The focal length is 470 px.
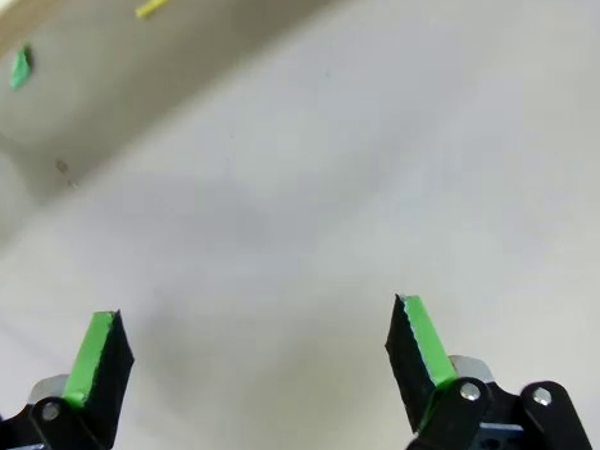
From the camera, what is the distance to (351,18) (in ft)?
0.79

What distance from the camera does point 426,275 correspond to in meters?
0.24

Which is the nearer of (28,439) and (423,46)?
(28,439)

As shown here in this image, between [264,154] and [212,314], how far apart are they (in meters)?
0.09

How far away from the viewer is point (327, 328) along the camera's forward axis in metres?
0.24

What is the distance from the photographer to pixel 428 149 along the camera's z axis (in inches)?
9.46

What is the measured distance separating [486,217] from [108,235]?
0.21 metres

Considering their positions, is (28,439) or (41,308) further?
(41,308)

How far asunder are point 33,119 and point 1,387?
0.17 metres

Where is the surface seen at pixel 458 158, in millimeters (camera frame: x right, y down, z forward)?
(86, -35, 240)

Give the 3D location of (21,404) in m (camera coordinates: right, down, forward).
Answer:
(-0.173, 0.118, 0.243)

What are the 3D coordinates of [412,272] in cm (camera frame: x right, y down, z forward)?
(5.9, 2.5, 24.0)

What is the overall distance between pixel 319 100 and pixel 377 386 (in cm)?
15.6

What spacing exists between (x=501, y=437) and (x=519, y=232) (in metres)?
0.17

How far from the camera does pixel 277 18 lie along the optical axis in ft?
0.79

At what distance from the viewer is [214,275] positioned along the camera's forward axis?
0.24 metres

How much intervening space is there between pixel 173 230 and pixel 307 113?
0.10 meters

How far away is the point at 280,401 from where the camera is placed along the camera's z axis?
24.0cm

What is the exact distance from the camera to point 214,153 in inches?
9.53

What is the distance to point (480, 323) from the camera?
0.784ft
